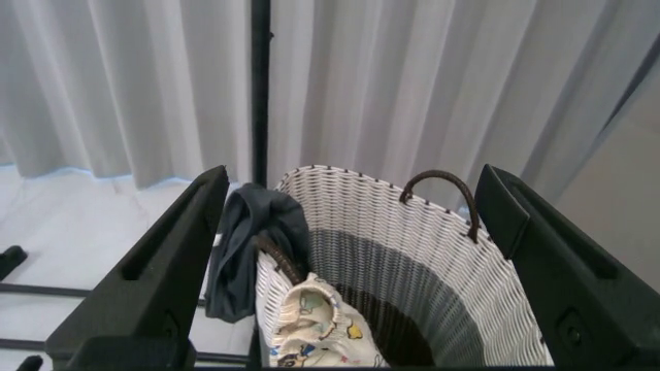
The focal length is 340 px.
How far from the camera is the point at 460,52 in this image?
3.411 ft

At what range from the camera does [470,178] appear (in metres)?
1.257

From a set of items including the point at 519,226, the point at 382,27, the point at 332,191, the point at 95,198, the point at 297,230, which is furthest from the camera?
the point at 95,198

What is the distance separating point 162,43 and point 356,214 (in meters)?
0.862

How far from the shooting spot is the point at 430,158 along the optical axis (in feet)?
4.027

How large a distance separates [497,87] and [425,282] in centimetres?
76.4

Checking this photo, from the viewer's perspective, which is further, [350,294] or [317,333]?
[350,294]

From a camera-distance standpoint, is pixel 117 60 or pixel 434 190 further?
pixel 434 190

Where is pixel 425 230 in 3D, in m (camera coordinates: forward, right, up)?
(0.591, 0.176, -0.079)

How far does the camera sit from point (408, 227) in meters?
0.614

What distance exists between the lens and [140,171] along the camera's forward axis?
124.1 cm

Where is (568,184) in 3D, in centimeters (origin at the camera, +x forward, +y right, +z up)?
(103.8, 76.6, 0.4)

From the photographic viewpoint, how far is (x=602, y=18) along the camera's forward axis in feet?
3.298

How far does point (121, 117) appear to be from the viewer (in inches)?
44.72

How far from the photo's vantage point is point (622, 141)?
892mm

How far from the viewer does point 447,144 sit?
1.206 metres

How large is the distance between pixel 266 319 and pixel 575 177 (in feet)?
3.433

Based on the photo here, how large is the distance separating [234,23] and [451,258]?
35.49 inches

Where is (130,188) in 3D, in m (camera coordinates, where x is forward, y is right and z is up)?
(1.228, -0.728, -0.007)

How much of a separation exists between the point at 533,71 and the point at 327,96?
0.685 metres

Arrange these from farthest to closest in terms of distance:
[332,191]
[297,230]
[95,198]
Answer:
[95,198], [332,191], [297,230]

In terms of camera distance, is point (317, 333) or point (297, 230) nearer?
point (317, 333)

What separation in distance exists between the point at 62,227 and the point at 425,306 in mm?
1093
